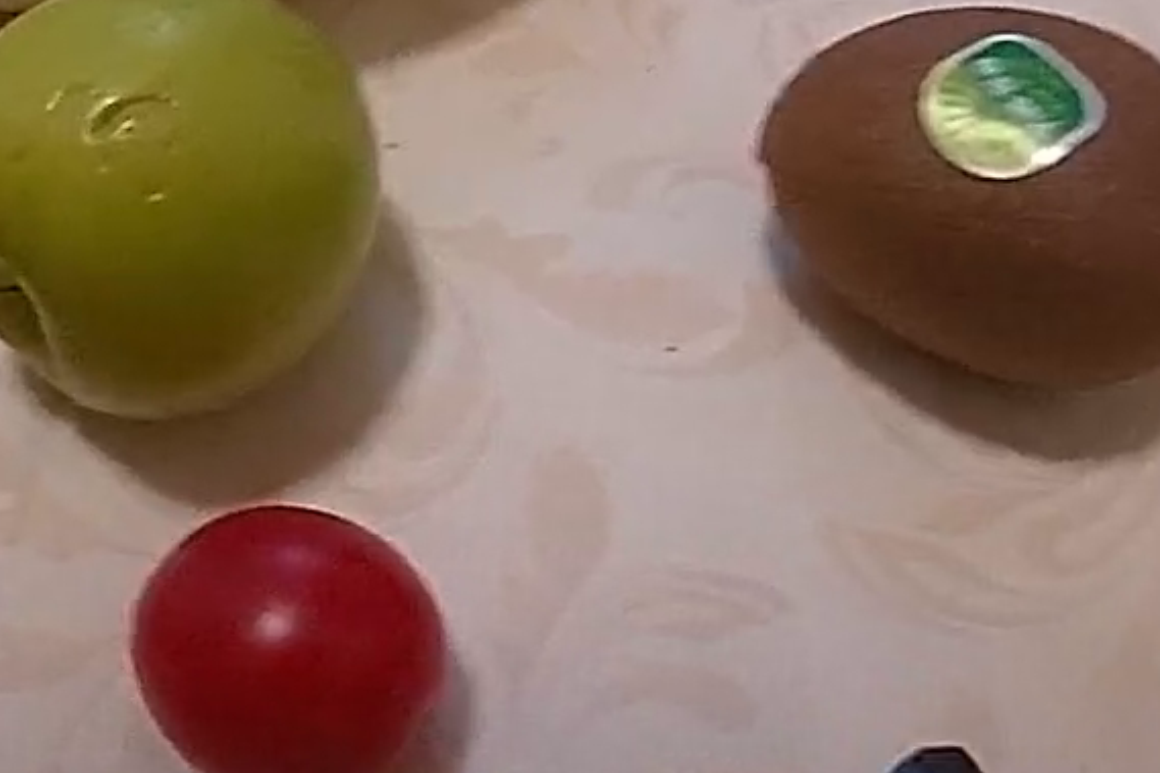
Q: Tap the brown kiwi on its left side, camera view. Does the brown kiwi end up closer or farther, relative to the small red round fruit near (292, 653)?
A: farther
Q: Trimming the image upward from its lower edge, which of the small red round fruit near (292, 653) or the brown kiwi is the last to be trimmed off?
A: the brown kiwi
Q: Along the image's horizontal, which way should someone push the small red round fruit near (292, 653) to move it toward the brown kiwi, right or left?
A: right
